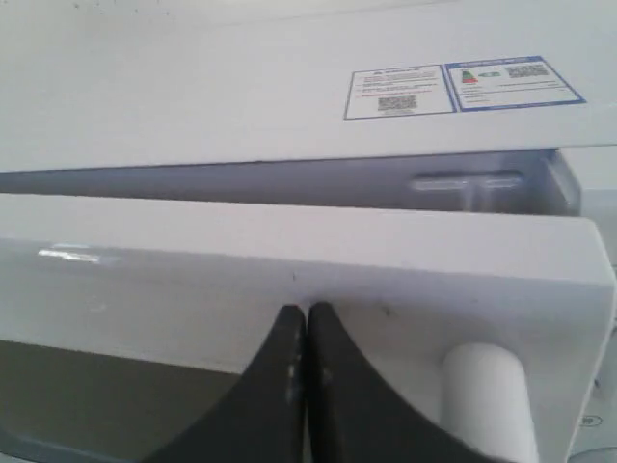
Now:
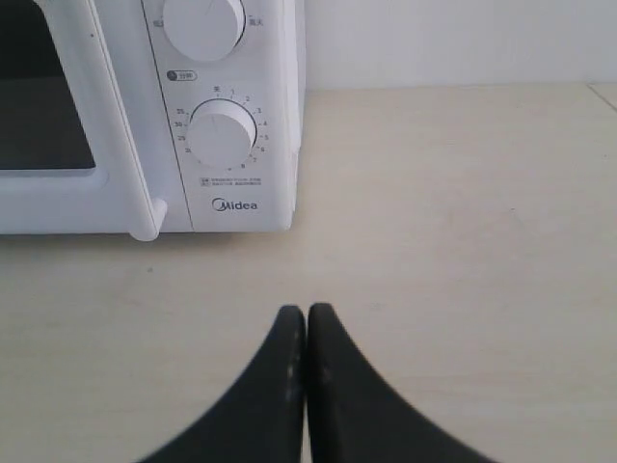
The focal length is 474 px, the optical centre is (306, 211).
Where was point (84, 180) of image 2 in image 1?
out of view
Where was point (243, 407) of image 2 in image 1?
on the gripper
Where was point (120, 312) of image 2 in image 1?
out of view
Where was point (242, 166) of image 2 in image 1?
out of view
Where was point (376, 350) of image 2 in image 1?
out of view
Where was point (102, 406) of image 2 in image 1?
out of view
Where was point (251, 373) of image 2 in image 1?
on the gripper
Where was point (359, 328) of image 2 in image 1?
out of view
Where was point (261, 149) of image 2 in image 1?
out of view
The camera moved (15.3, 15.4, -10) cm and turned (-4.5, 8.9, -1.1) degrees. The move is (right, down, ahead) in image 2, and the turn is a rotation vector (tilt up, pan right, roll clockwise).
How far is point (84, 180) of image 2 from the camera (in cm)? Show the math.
Match in image 1: out of view, so can't triangulate
Estimated depth ≈ 36.7 cm
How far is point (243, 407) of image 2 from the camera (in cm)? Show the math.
Match in image 1: it moves with the camera, so can't triangulate
Estimated depth ≈ 7.3 cm
